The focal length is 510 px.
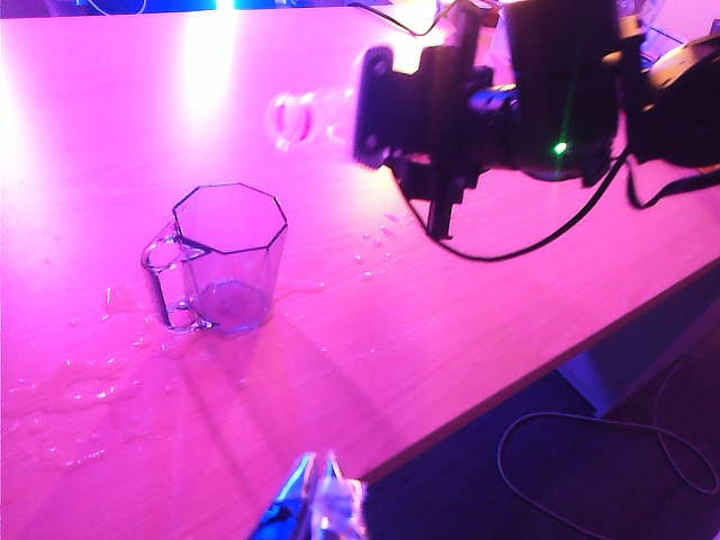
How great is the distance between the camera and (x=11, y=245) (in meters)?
0.451

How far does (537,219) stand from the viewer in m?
0.640

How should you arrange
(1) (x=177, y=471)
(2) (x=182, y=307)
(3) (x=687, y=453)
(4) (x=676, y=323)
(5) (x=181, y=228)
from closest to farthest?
1. (1) (x=177, y=471)
2. (5) (x=181, y=228)
3. (2) (x=182, y=307)
4. (4) (x=676, y=323)
5. (3) (x=687, y=453)

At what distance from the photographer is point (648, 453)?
57.88 inches

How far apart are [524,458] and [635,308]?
95.8cm

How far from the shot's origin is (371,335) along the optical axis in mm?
459

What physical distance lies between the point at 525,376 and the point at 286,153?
1.260ft

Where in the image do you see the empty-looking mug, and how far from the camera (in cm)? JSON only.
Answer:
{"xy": [227, 259], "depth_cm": 35.7}

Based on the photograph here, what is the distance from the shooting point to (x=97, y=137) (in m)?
0.583

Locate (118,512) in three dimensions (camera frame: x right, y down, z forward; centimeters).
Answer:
(-15.7, 15.1, 32.1)

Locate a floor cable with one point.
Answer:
[574, 416]

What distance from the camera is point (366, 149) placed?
1.177ft

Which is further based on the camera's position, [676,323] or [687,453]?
[687,453]

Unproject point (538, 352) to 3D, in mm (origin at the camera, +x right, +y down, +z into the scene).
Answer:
(160, 77, 484)

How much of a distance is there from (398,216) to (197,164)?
237 mm

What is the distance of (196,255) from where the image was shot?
35.2 centimetres

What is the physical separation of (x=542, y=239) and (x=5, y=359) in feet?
1.771

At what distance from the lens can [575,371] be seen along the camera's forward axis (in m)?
1.517

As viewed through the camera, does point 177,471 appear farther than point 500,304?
No
